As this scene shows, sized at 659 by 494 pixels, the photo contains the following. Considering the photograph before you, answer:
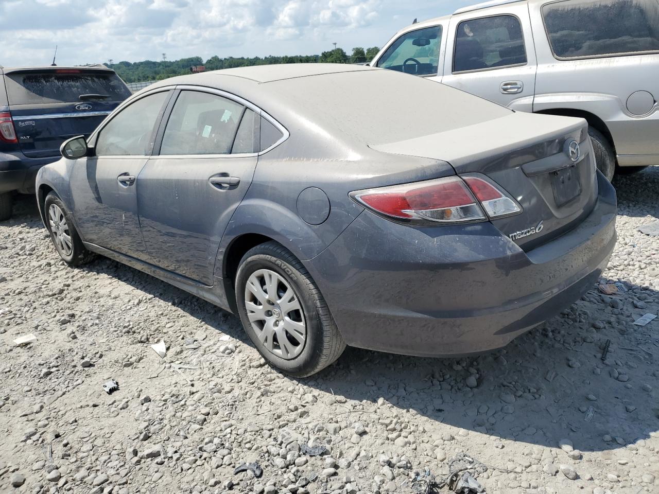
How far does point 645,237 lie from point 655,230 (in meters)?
0.21

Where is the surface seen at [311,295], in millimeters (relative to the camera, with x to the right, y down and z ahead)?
(-90, 241, 2793)

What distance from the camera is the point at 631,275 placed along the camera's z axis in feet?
13.6

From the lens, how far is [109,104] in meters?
7.34

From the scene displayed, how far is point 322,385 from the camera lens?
10.2 ft

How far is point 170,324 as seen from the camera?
3971 millimetres

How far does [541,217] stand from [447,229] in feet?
1.74

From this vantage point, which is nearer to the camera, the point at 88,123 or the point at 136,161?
the point at 136,161

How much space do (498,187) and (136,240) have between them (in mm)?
2645

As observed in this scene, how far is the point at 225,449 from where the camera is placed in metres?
2.68

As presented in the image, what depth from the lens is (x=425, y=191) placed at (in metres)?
2.40

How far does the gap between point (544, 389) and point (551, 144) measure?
49.0 inches

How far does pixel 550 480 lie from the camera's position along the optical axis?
7.70 feet

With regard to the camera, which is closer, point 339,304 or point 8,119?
point 339,304

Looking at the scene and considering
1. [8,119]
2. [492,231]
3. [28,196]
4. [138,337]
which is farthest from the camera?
[28,196]

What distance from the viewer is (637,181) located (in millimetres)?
6398

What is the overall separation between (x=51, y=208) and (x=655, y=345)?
495 cm

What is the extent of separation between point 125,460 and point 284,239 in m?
1.29

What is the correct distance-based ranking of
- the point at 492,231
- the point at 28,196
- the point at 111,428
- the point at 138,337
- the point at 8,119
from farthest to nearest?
the point at 28,196 > the point at 8,119 > the point at 138,337 > the point at 111,428 > the point at 492,231

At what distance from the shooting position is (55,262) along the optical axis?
213 inches

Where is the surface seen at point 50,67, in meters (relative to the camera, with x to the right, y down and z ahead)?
(-3.46, -2.22, 6.99)

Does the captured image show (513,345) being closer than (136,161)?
Yes

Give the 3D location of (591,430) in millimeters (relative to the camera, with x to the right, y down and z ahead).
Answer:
(1208, 848, 2602)
